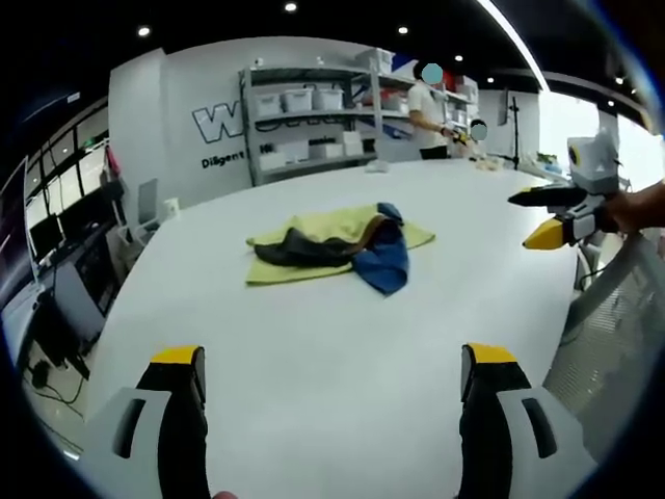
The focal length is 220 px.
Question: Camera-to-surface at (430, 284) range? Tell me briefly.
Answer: 28.4cm from the camera.

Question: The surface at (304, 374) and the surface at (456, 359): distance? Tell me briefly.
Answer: 14.9cm

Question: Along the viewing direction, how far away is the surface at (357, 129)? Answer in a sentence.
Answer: The depth is 287.9cm.

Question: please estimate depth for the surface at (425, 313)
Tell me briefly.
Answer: 23.8cm or so.

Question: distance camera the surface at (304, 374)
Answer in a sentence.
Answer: I'd say 18.4cm.

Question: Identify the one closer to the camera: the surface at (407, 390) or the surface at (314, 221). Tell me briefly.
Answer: the surface at (407, 390)

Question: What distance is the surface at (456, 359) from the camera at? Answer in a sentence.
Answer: It's about 17.5cm away.

